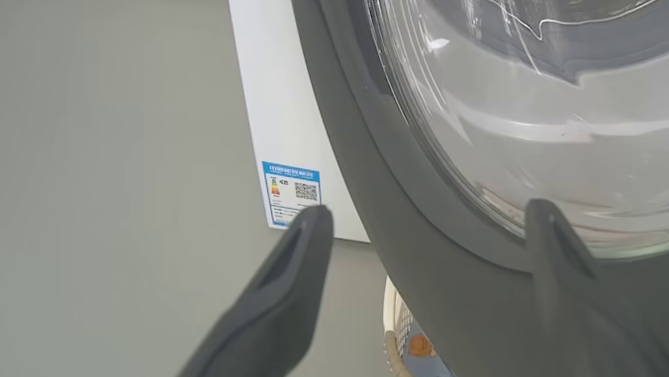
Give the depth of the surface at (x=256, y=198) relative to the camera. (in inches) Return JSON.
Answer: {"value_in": 27.7}
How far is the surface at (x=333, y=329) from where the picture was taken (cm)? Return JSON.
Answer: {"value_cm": 56.3}
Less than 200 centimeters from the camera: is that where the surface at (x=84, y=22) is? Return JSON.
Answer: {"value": true}
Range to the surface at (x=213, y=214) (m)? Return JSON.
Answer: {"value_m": 0.687}
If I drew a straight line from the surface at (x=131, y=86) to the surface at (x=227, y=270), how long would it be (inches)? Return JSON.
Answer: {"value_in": 17.1}
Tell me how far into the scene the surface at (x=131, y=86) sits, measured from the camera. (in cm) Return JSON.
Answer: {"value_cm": 89.3}
